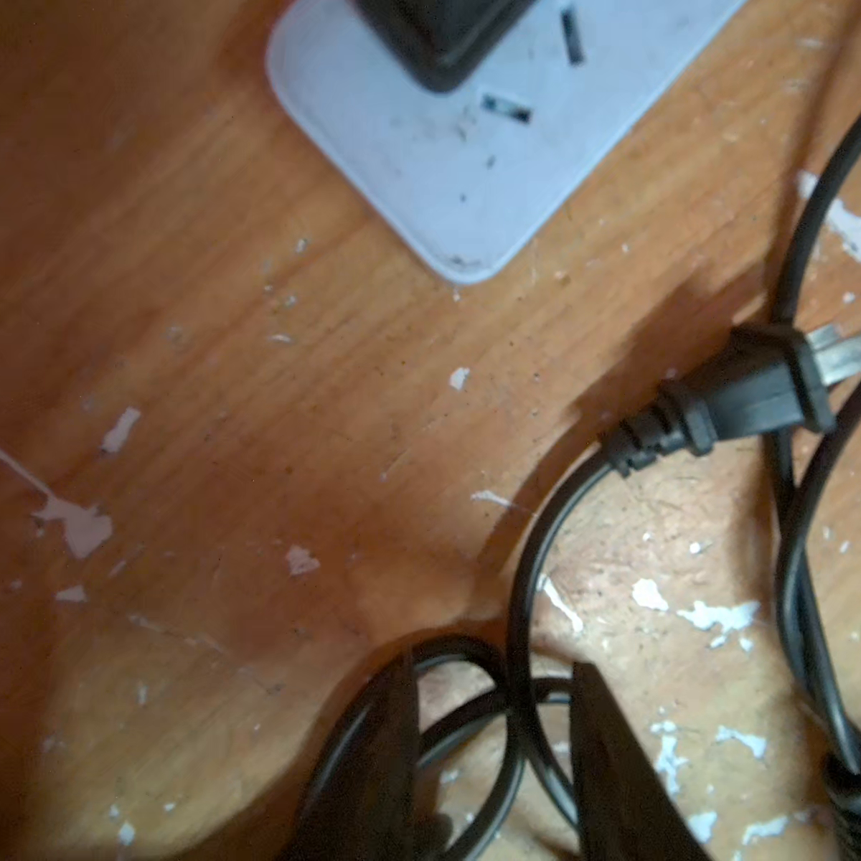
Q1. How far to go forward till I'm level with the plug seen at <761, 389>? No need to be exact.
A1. approximately 1 inch

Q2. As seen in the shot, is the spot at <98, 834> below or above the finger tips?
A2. below

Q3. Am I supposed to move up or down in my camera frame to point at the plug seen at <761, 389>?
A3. up

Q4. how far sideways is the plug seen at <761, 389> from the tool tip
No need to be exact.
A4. right: 2 inches

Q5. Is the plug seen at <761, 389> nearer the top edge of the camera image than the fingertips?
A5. yes

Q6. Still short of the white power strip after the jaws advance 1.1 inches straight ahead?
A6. yes

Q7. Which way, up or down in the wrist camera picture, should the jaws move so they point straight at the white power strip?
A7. up

